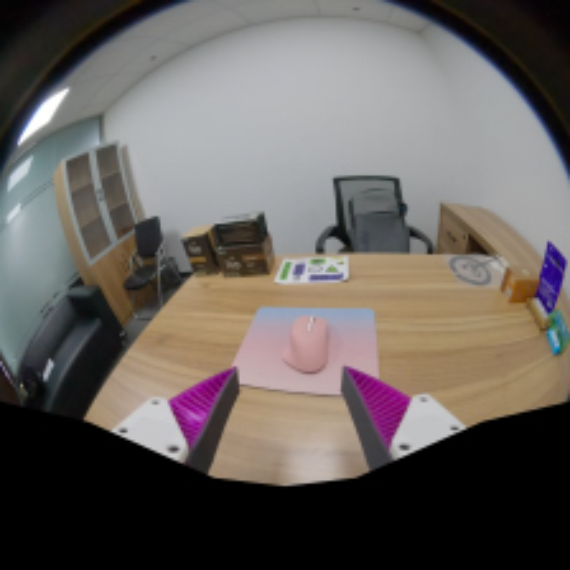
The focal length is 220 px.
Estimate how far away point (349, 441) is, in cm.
23.7
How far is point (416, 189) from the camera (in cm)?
139.0
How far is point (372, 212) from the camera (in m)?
1.105
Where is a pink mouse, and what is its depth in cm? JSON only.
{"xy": [306, 349], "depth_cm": 36.3}
